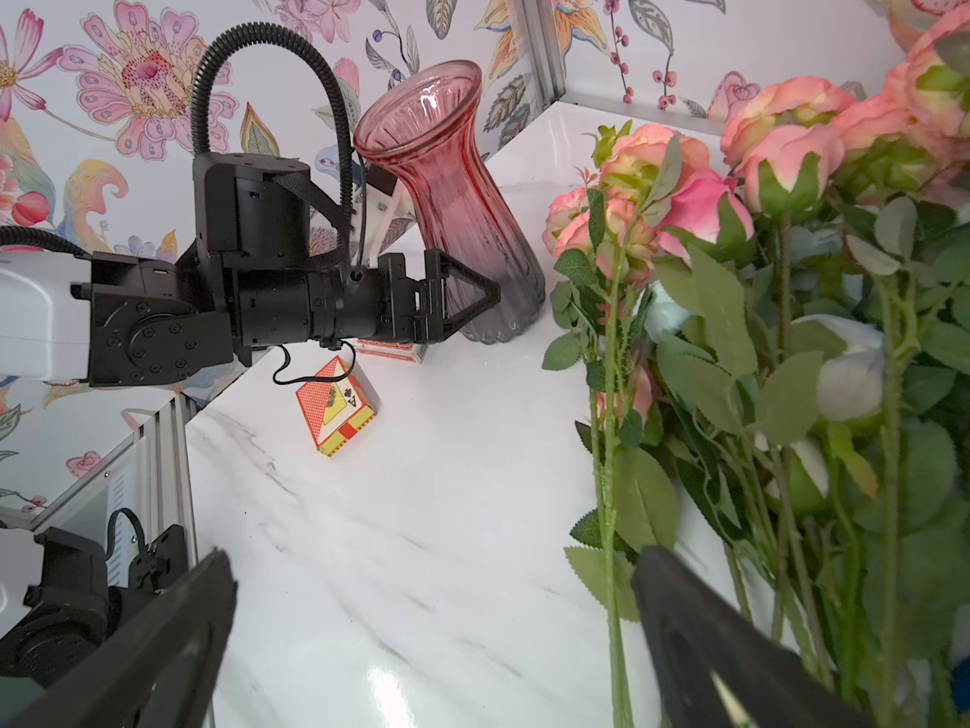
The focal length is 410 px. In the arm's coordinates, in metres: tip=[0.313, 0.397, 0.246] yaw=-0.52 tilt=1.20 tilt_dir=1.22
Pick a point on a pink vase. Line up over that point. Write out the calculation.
Pink vase: at (439, 110)
Where the gripper would land: (579, 668)
Gap right in the picture ~ -0.004 m
Gap up in the picture ~ 0.296 m
Picture right, in the arm's axes = (cos(yaw), sin(yaw)) = (cos(-0.52), sin(-0.52)) = (0.868, -0.497)
Picture up, in the arm's axes = (-sin(yaw), cos(yaw)) = (0.497, 0.868)
Move = gap right * picture right + gap up * picture up = -0.004 * (0.868, -0.497) + 0.296 * (0.497, 0.868) = (0.144, 0.259) m
Goal = tip + move = (0.313, 0.397) + (0.144, 0.259) = (0.457, 0.656) m
Length of the move = sqrt(0.144**2 + 0.259**2) = 0.296 m
Lined up before moving (within 0.02 m)? 0.296 >= 0.02, so no
